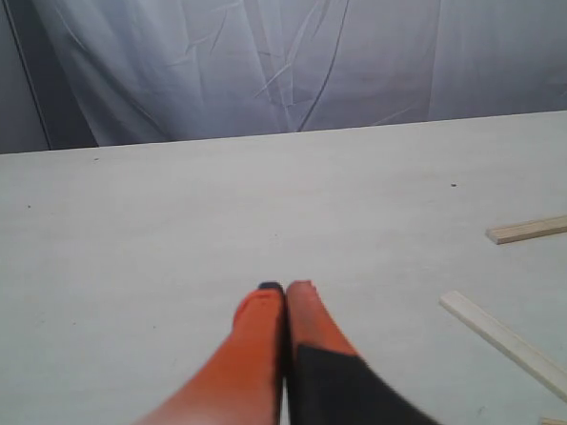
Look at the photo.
Prompt: Is the point at (93, 387) more remote from the camera than the point at (244, 71)? Write 1 for yes and 0 for no.
Response: 0

Prompt: What's the depth of the point at (290, 199) in this frame? Tell me briefly.
Response: Estimated at 53.5 cm.

Prompt: Which one is deeper in the image, the point at (353, 340) or the point at (46, 63)? Answer in a sentence.
Response: I think the point at (46, 63).

Prompt: Could you estimate how far the point at (79, 400) is from the camera? Tell me briefly.
Response: 32.7 cm.

